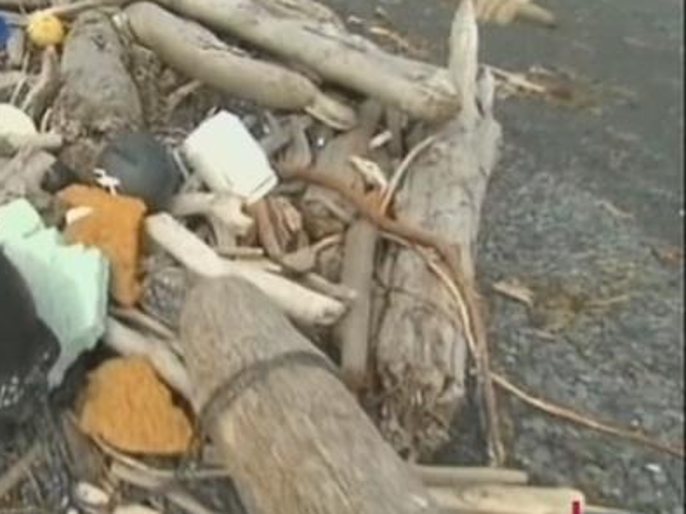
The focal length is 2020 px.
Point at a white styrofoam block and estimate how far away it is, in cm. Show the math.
Pixel: (54, 278)
Opposite edges: (9, 204), (94, 344)
Size in pixels = sqrt((94 - 9)^2 + (344 - 204)^2) = 164 px
Real size: about 30.9 cm
Distance = focal length * real size / size in pixels = 2020 * 30.9 / 164 = 380.6 cm
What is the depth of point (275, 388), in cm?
333.1
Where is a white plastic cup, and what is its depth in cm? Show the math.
Pixel: (230, 158)
Opposite edges: (197, 127), (266, 193)
Size in pixels = sqrt((266 - 197)^2 + (193 - 127)^2) = 95 px
Real size: about 19.3 cm
Distance = focal length * real size / size in pixels = 2020 * 19.3 / 95 = 410.4 cm
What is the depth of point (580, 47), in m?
2.925
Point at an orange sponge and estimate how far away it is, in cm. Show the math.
Pixel: (110, 235)
Opposite edges: (87, 186), (139, 296)
Size in pixels = sqrt((139 - 87)^2 + (296 - 186)^2) = 122 px
Real size: about 23.4 cm
Distance = focal length * real size / size in pixels = 2020 * 23.4 / 122 = 387.4 cm
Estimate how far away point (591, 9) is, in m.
2.880
